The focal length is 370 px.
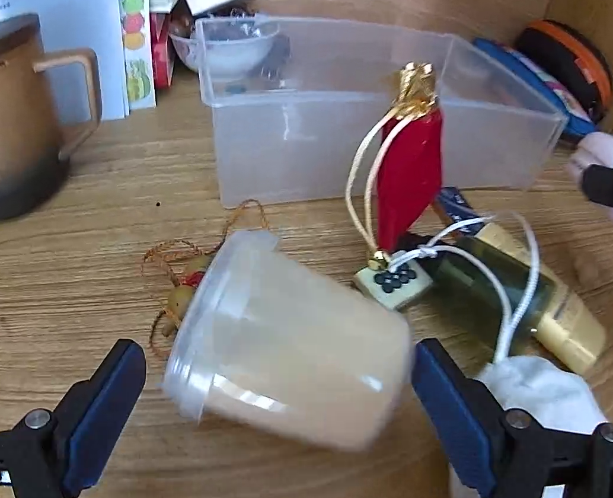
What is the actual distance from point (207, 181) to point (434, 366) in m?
0.181

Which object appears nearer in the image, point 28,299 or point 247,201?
point 28,299

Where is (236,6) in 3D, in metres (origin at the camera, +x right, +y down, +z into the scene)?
(-0.063, -0.234, 0.291)

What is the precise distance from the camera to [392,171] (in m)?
0.160

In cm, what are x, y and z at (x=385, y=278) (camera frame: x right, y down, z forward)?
(3.8, 1.4, 17.1)

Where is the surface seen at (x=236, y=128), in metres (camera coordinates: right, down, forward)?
(-0.033, -0.058, 0.166)

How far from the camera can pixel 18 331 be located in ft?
0.446

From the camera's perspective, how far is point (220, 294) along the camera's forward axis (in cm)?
9.2

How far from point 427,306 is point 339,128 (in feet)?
0.339

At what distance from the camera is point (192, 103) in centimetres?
29.2

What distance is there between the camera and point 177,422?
12.8 cm

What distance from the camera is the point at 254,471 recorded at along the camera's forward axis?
0.395 ft

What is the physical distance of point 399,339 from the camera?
0.103 m

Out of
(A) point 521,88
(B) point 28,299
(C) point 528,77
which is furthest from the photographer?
(C) point 528,77

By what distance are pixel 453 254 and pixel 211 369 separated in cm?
12.4

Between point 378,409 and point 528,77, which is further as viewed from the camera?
point 528,77

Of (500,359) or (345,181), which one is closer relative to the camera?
(500,359)

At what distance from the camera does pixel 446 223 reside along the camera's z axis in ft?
0.739

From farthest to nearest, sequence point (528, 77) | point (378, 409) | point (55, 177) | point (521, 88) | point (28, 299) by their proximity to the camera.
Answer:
point (528, 77), point (521, 88), point (55, 177), point (28, 299), point (378, 409)

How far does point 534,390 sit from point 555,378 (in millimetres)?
14

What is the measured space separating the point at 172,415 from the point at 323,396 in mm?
78

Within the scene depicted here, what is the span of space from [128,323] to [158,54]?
0.229 metres

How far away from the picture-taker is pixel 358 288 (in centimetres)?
18.5
